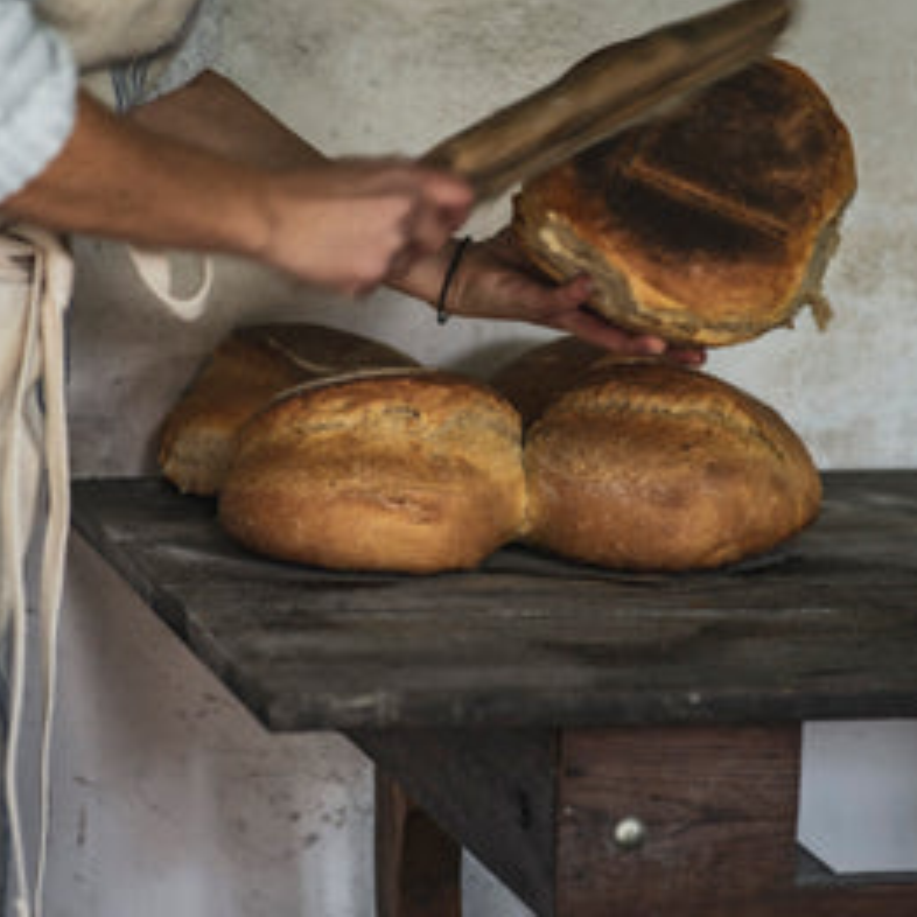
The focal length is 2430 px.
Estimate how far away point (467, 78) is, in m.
2.459
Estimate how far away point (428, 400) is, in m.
1.918
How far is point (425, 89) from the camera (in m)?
2.453
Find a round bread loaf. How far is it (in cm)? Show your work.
Position in the image: (701, 211)
Edges: (540, 267), (852, 155)
Size in the image = sqrt((852 - 540)^2 + (267 - 155)^2) = 331 px
Physical size: about 26.0 cm
Distance = focal length * physical size / size in the image = 2430 * 26.0 / 331 = 190.9 cm
